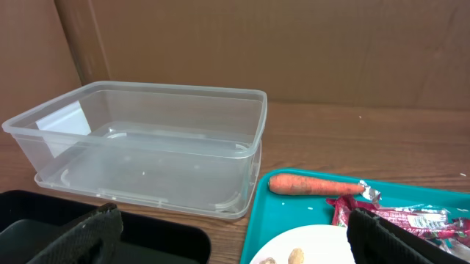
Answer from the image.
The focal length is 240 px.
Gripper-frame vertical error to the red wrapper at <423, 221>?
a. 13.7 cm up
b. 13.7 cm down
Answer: b
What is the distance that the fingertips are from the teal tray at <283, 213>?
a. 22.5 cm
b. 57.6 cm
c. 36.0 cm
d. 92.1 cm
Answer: a
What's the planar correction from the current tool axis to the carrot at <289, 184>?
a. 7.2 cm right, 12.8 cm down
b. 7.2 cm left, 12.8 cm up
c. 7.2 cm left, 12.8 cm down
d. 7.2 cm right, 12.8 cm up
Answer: a
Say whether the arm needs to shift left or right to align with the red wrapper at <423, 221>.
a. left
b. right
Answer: b
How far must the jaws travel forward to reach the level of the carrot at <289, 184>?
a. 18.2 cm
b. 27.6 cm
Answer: a
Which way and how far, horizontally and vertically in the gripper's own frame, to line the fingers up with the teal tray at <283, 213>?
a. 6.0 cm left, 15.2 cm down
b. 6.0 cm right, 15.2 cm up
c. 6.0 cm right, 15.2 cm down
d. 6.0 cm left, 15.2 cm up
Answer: c
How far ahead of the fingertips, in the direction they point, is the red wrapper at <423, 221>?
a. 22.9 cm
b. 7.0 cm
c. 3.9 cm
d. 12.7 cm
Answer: d
